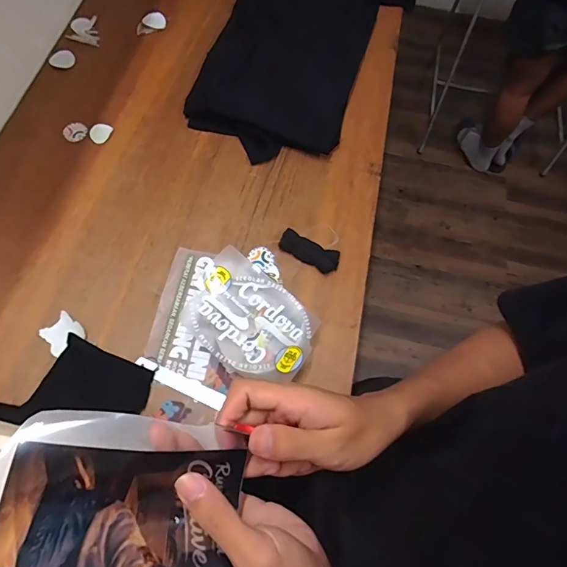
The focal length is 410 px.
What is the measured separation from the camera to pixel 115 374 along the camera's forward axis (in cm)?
75.9

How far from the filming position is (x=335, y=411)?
0.277 meters

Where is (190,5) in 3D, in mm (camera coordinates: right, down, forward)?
(-266, -796, 1150)

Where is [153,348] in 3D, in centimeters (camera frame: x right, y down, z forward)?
(-24.8, 12.4, 78.6)

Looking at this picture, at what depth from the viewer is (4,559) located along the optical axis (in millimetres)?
199

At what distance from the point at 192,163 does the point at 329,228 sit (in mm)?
363

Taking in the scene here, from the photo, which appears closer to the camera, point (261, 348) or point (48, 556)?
point (48, 556)

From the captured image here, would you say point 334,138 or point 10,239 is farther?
point 334,138

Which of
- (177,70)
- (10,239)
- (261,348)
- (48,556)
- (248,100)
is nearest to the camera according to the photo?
(48,556)

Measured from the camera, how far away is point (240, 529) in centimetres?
23.7

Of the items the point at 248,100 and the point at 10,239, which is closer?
the point at 10,239

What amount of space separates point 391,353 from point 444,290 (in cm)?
38.4

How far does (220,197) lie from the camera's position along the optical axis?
924 millimetres

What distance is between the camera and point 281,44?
1051 millimetres

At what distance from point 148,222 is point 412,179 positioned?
141.3 centimetres

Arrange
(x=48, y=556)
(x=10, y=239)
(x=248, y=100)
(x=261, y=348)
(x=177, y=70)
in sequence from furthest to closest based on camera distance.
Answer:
(x=177, y=70) > (x=248, y=100) > (x=10, y=239) > (x=261, y=348) > (x=48, y=556)

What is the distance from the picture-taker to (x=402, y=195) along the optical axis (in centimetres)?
189.1

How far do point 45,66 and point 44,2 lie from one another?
6.58 inches

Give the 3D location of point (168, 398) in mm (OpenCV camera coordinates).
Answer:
(-211, 211, 757)

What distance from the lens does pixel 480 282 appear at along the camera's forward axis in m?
1.769

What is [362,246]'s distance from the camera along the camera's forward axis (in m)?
0.890

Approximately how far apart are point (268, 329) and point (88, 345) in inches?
13.34

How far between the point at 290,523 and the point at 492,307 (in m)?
1.677
